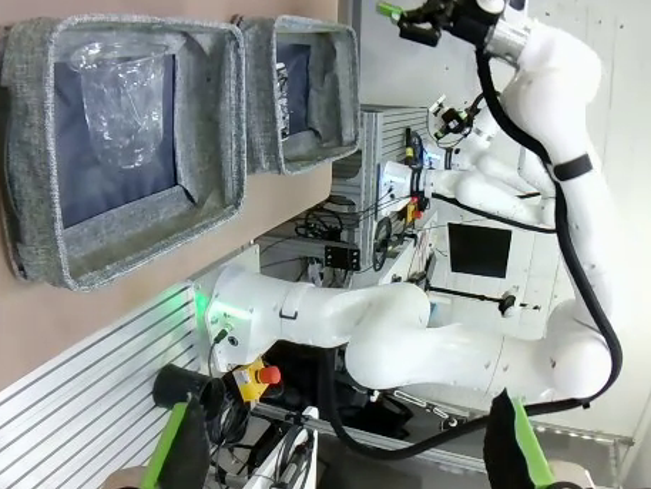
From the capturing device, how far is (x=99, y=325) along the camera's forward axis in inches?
20.29

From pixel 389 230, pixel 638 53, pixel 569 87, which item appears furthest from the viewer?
pixel 638 53

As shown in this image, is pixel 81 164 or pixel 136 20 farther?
pixel 81 164

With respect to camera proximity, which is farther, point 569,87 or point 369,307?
point 369,307

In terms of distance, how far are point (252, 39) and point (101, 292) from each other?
0.372m

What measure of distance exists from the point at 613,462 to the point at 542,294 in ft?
4.809

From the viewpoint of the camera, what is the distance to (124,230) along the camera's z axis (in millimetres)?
523

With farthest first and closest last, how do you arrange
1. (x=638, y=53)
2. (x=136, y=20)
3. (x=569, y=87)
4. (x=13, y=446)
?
1. (x=638, y=53)
2. (x=569, y=87)
3. (x=13, y=446)
4. (x=136, y=20)

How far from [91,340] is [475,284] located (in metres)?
3.175

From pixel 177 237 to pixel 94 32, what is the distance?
0.734 feet

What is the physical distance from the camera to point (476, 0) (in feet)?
2.125

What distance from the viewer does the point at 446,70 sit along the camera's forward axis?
3.352 m

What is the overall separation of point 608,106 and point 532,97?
2.927m

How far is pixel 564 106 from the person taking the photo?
2.057 feet

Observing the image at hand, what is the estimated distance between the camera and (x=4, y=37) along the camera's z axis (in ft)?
1.101

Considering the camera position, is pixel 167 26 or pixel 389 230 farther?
pixel 389 230

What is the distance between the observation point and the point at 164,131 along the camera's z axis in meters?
0.567

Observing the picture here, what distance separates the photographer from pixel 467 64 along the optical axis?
3.289 metres

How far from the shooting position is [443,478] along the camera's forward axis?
321.3 centimetres

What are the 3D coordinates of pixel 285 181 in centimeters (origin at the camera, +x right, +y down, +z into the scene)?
(-6.8, -10.9, 88.8)

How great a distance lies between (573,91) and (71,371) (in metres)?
0.798

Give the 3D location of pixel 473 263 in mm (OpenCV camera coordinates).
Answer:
(868, 102, 2948)

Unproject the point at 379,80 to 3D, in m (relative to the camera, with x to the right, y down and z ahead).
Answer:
(0.385, -1.167, 3.546)
